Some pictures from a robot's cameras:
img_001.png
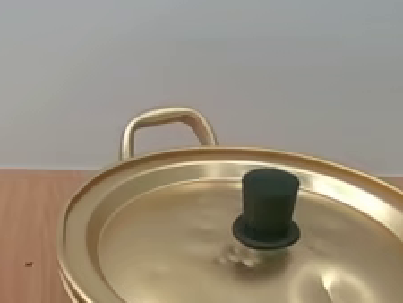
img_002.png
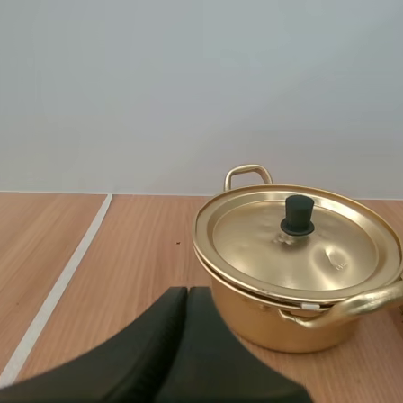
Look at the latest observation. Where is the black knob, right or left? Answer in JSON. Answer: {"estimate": "right"}
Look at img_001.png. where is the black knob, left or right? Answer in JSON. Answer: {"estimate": "right"}
